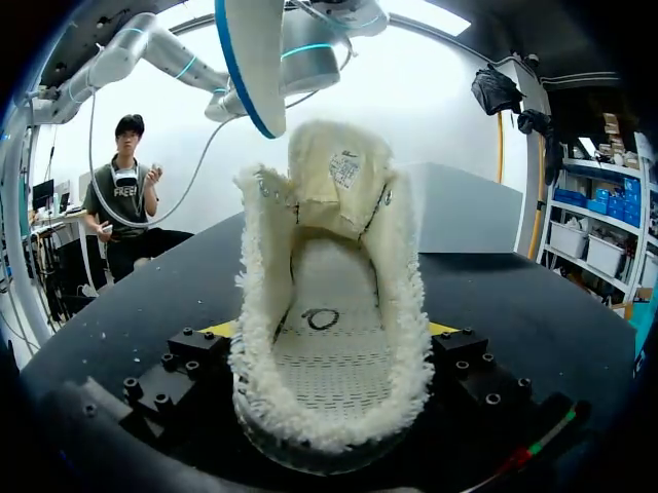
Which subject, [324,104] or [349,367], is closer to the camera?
[349,367]

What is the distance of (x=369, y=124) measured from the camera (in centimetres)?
133.4

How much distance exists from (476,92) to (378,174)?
1580mm

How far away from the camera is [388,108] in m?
1.278

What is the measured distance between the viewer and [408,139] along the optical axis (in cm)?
133.9

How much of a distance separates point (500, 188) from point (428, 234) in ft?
0.644

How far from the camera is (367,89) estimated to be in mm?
1247

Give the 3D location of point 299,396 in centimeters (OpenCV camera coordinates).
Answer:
(-1.2, 6.1, 7.1)

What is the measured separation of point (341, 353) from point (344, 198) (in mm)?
115

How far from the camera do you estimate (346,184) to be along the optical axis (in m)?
0.160

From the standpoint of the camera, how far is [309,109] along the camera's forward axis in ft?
4.259

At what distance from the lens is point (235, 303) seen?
15.2 cm

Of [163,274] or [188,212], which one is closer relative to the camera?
[163,274]

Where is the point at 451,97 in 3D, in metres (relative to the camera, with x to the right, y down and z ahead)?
(0.936, -1.135, 1.171)

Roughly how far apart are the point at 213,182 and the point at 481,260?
1674 millimetres

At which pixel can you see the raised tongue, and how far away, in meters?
[339, 180], 0.162 meters

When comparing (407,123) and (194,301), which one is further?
(407,123)

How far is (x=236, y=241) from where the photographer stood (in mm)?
308
